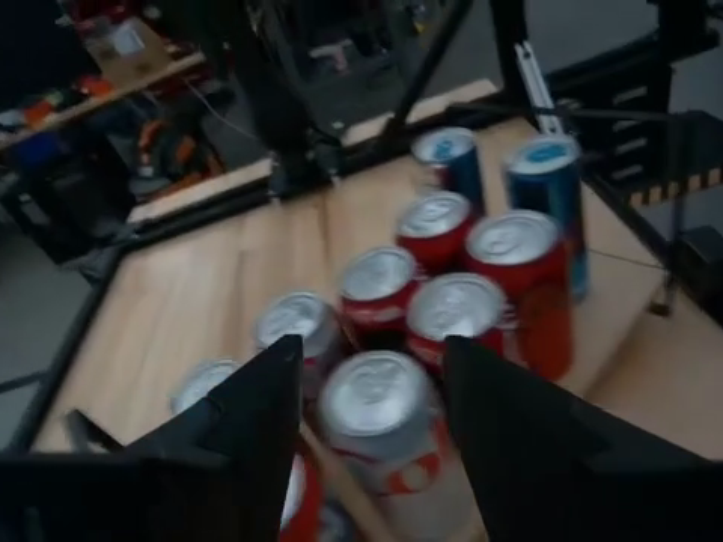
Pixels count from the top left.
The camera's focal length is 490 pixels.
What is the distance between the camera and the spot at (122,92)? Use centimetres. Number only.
260.0
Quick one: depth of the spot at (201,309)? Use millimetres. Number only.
665
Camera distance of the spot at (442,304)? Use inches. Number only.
11.4
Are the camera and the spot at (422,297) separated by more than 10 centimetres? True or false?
True.
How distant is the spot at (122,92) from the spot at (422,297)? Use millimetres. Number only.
2850
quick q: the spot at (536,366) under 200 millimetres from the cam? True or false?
False.
